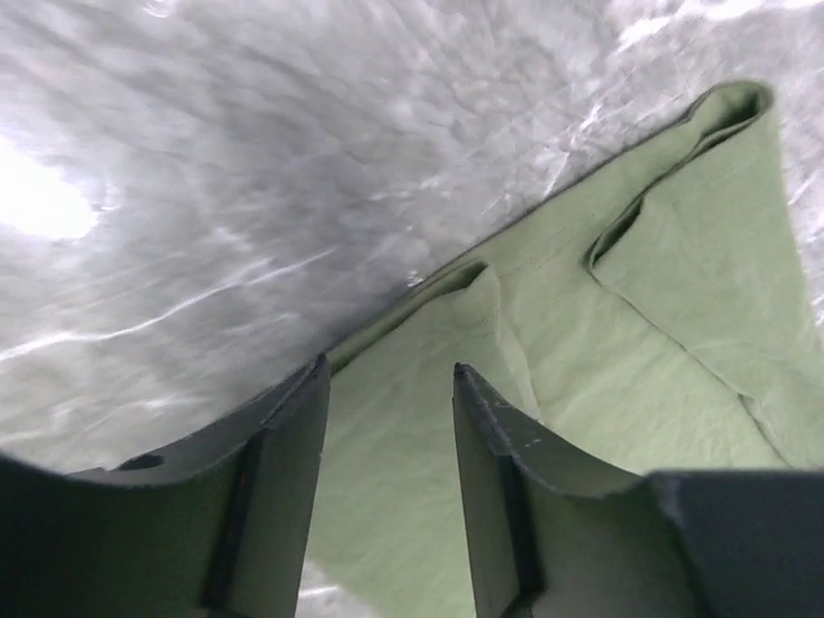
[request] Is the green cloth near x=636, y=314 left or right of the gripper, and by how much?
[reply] Maybe 4.5 inches to the right.
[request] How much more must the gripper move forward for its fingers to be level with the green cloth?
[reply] 2.8 inches from the fingertips.
